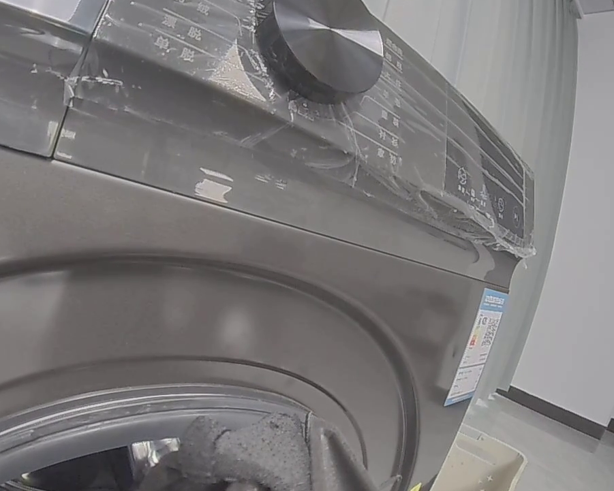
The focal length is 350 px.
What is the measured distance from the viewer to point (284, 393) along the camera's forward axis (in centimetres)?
19.0

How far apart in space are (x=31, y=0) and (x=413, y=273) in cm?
22.2

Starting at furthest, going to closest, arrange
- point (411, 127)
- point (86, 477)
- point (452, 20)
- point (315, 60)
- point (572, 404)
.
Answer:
1. point (572, 404)
2. point (452, 20)
3. point (86, 477)
4. point (411, 127)
5. point (315, 60)

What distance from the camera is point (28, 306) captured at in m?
0.108

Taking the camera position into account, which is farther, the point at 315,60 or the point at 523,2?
the point at 523,2

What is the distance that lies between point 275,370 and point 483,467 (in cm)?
88.5

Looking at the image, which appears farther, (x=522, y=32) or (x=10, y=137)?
(x=522, y=32)

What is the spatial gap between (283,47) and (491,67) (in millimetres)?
1497

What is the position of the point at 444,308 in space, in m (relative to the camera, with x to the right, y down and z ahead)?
(0.100, 0.046, 0.248)

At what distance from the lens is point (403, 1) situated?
0.902 m

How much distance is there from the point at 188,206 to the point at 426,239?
0.147 meters

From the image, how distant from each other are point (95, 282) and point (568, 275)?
255.8 centimetres

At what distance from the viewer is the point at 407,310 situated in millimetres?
220

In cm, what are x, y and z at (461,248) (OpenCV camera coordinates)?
(11.1, 0.3, 24.3)

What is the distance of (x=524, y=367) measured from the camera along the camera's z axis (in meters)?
2.076

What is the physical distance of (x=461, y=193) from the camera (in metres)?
0.219

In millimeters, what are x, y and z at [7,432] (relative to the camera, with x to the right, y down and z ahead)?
(-120, 78, 105)

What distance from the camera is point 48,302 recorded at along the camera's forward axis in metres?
0.112

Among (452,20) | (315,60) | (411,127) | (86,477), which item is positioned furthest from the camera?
(452,20)

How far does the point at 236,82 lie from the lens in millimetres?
118

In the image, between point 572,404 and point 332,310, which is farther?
point 572,404

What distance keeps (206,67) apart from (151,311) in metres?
0.097

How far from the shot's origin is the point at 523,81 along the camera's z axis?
4.750 feet
